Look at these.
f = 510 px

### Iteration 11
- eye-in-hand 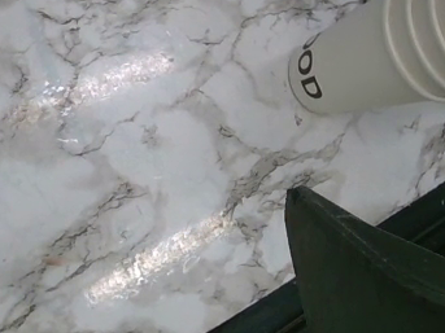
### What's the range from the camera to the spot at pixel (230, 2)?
39.9 cm.

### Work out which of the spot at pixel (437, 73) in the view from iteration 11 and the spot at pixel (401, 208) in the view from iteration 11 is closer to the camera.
The spot at pixel (437, 73) in the view from iteration 11.


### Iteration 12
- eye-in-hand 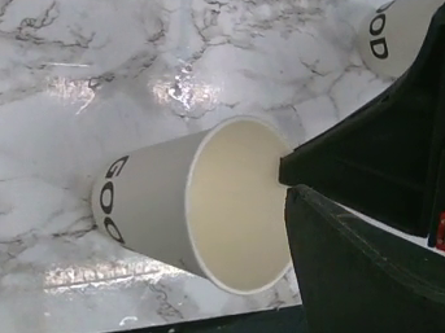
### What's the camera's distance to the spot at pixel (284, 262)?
27.8 cm.

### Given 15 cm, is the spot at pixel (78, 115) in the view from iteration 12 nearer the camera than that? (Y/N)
N.

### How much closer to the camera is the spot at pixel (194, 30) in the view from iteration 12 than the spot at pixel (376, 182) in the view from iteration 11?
8.5 cm.

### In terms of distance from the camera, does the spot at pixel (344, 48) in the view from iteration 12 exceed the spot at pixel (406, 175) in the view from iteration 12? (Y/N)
Y.

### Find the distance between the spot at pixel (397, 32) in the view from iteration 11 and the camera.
30.3 cm.

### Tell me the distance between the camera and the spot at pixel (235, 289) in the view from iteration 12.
25.9 cm.

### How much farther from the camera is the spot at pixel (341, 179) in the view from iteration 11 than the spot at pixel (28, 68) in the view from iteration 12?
12.9 cm.

